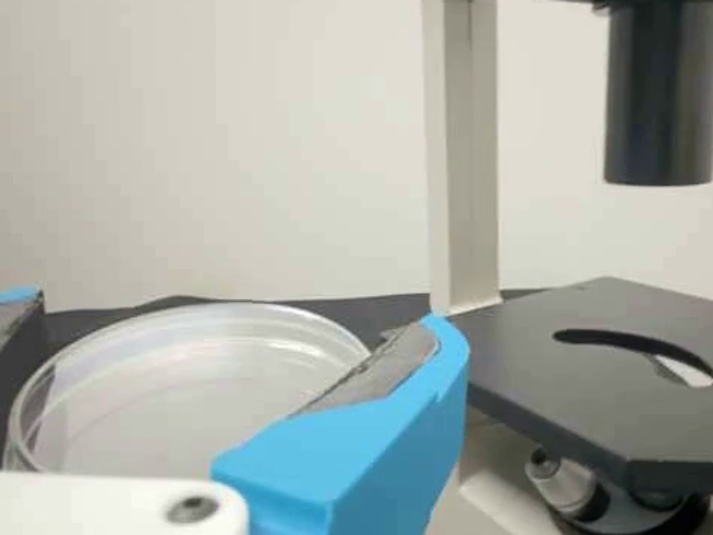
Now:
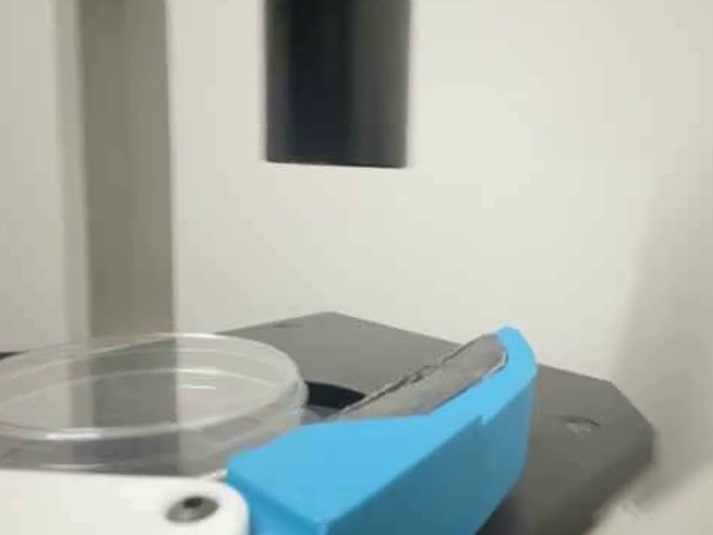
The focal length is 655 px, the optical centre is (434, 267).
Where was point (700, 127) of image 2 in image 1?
out of view
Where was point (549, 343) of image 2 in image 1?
out of view
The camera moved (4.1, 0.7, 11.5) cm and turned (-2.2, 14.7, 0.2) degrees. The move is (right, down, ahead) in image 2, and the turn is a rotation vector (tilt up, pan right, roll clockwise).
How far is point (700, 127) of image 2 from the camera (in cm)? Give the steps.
In image 1: out of view, so can't triangulate
Depth ≈ 39.8 cm
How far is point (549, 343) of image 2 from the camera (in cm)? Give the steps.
In image 1: out of view, so can't triangulate
Depth ≈ 46.2 cm
